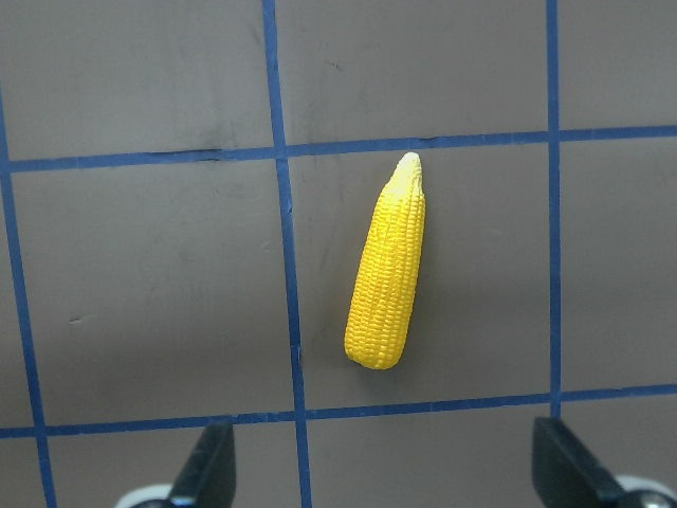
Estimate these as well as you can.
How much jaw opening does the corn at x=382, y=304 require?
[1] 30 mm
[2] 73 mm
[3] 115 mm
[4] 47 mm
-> 4
